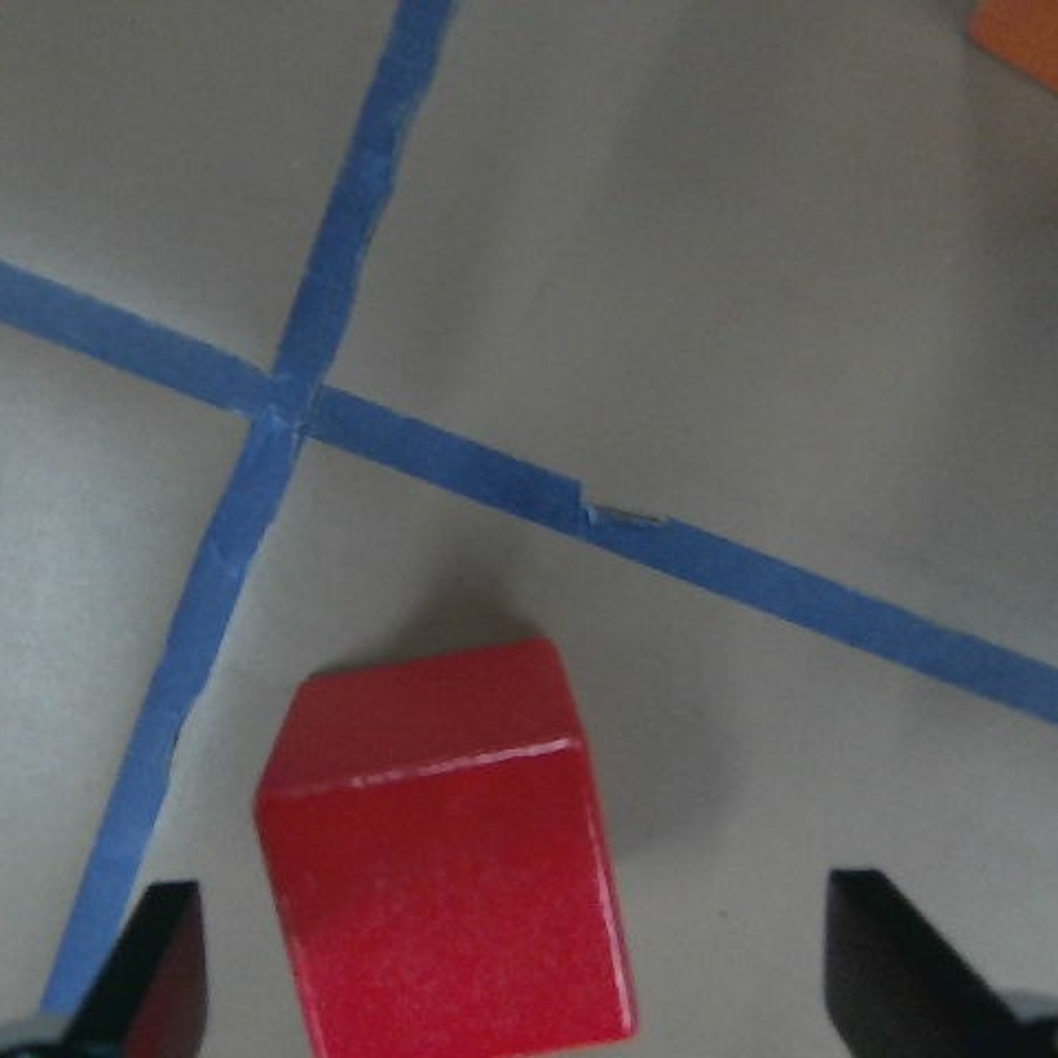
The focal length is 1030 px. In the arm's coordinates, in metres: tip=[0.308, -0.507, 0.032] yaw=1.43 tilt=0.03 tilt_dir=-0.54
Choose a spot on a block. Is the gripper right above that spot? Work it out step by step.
Block: at (446, 873)
Going straight down, the gripper lands at: (507, 898)
Offset right in the picture ≈ -0.009 m
Offset up in the picture ≈ 0.010 m
Picture right, in the arm's axes = (cos(yaw), sin(yaw)) = (cos(1.43), sin(1.43)) = (0.140, 0.990)
Picture up, in the arm's axes = (-sin(yaw), cos(yaw)) = (-0.990, 0.140)
Move = offset right × picture right + offset up × picture up = -0.009 × (0.140, 0.990) + 0.010 × (-0.990, 0.140) = (-0.011, -0.008) m
Goal = tip + move = (0.308, -0.507) + (-0.011, -0.008) = (0.297, -0.515) m
Distance to move = √((-0.011)² + (-0.008)²) = 0.014 m
Lined up (within 0.02 m)? 0.014 < 0.02, so yes
